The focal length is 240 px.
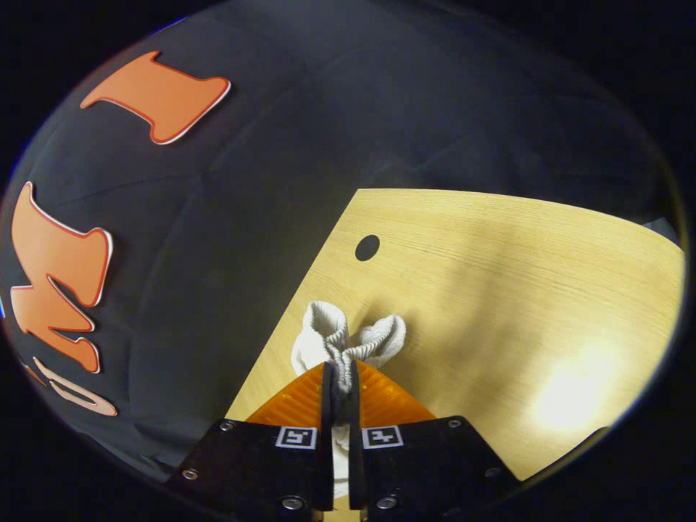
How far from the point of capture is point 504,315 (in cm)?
19.4

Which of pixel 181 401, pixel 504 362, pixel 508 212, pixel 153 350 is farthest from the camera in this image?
pixel 181 401

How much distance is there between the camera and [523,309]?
7.08 inches

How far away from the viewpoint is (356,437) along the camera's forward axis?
0.194 feet

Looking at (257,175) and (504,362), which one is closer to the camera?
(504,362)

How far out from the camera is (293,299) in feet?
1.582

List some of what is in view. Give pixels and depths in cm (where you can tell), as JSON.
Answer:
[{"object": "table", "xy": [508, 290], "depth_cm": 20.3}, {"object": "trousers", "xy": [334, 329]}]

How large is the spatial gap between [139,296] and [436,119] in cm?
70.2

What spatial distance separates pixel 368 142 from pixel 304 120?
162 millimetres

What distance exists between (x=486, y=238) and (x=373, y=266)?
18.2 cm

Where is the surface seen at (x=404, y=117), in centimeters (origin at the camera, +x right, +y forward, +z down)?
(12.9, 40.3, -35.5)

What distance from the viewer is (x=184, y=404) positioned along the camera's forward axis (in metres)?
0.344

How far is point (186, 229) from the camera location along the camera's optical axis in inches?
11.30

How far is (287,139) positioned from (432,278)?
350 millimetres

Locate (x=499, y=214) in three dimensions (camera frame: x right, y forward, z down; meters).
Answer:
(0.199, 0.249, -0.069)

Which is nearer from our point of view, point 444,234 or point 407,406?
point 407,406

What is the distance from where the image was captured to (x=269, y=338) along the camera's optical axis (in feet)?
1.553

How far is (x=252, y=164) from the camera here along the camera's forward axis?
0.325 metres
